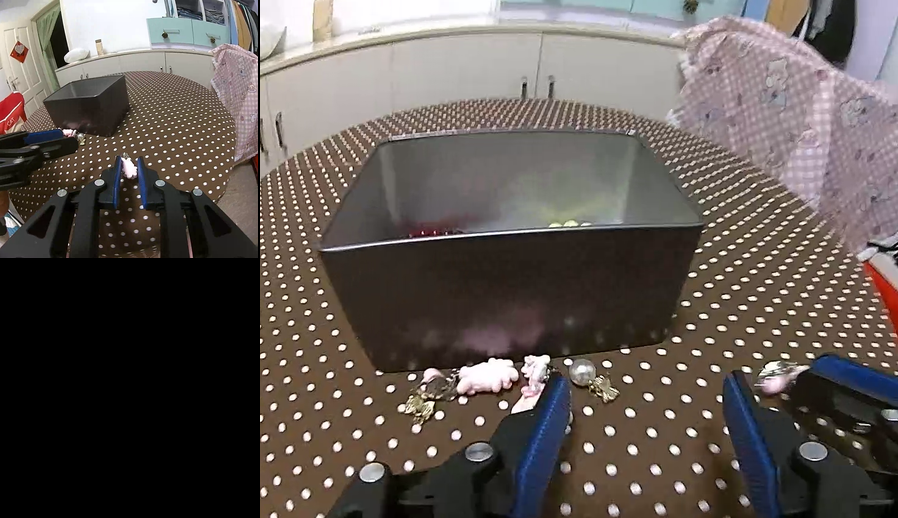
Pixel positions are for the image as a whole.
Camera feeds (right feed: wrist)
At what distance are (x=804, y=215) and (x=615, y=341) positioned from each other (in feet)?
0.75

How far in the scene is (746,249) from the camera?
237 millimetres

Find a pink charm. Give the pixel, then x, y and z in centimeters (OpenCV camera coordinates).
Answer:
(488, 375), at (-3.7, 4.5, 14.3)

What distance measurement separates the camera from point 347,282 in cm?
11.3

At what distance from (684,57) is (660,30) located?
0.13m

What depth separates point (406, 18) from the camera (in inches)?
39.57

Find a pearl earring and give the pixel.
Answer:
(579, 371)

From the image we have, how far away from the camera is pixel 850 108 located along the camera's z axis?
619mm

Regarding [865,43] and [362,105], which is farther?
[865,43]

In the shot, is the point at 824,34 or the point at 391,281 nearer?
the point at 391,281

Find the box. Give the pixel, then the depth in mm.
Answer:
[498, 299], 133 mm

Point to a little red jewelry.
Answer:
[430,229]

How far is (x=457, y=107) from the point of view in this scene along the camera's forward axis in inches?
16.31

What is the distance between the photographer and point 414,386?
0.469ft

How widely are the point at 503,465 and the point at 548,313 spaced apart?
7.3 cm

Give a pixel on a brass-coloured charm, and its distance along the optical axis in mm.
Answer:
(421,406), 133 mm

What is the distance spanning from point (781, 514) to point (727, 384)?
0.05 metres

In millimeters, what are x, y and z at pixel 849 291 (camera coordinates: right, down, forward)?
(189, 20, 214)

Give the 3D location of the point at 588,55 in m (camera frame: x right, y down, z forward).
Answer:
(0.006, -0.529, 0.878)

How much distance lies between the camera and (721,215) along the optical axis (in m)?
0.27

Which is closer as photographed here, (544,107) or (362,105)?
(544,107)

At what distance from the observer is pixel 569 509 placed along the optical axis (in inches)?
4.32
